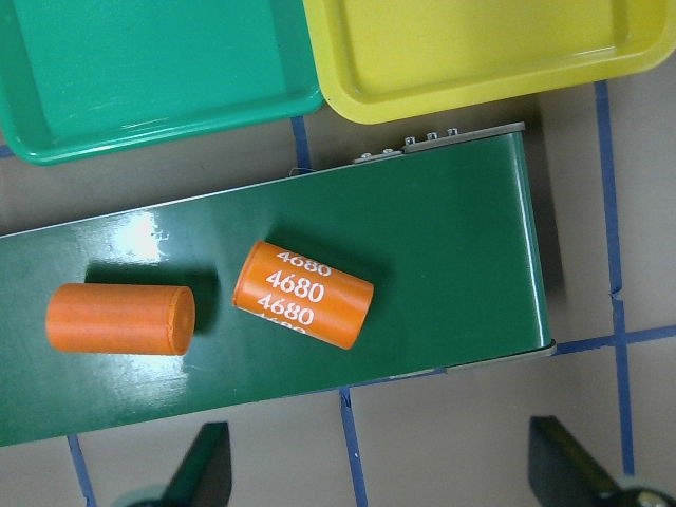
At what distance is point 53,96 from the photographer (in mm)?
380

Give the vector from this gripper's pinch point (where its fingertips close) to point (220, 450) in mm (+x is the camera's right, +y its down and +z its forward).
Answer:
(-44, -4, -26)

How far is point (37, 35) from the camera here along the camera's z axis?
37.2cm

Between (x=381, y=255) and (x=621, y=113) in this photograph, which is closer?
(x=381, y=255)

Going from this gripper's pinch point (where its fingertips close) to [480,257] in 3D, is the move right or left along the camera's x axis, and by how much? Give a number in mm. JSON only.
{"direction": "right", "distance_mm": 82}

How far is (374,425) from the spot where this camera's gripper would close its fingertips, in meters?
0.284

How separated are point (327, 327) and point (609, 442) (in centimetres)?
30.0

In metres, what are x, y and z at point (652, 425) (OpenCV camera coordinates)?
(0.272, 0.150, 0.427)

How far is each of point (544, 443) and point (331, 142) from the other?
296mm

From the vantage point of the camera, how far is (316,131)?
386 millimetres

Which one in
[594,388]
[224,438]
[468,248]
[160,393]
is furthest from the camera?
[594,388]

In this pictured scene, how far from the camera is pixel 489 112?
0.383 m

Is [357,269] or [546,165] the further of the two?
[546,165]

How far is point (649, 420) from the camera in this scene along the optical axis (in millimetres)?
426

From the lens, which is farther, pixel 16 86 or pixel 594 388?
pixel 594 388

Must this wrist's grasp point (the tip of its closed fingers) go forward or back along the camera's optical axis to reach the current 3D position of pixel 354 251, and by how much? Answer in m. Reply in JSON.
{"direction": "forward", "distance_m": 0.171}

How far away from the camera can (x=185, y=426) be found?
1.409 feet

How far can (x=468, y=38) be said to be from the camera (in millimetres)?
371

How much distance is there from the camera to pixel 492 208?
32.5cm

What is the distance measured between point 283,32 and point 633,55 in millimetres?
254

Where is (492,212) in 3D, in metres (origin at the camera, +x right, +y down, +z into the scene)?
(0.101, -0.027, 0.325)

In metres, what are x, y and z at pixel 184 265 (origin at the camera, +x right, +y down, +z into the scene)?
(-0.107, 0.008, 0.336)

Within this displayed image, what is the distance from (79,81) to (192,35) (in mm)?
95

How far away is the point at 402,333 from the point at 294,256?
9.4cm

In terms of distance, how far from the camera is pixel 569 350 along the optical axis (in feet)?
1.362

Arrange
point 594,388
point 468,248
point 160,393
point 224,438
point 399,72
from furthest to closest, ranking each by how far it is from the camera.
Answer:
point 594,388 > point 399,72 > point 160,393 > point 468,248 > point 224,438

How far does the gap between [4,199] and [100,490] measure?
268 millimetres
